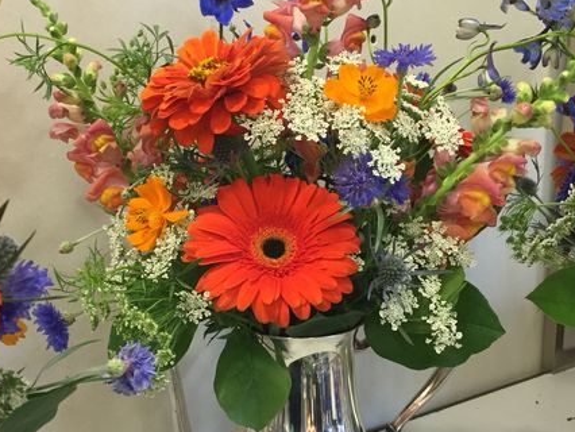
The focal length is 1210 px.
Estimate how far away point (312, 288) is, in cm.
72.4
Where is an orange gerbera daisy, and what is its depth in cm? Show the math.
Location: (274, 249)
Edges: (185, 242), (357, 251)
Apparent size = √((357 − 185)² + (251 − 242)²) = 172 px
Real size ≈ 10.5 cm
Distance from the camera = focal length × real size ÷ apparent size = 1210 × 10.5 ÷ 172 = 73.9 cm
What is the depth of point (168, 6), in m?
0.918
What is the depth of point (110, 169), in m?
0.793
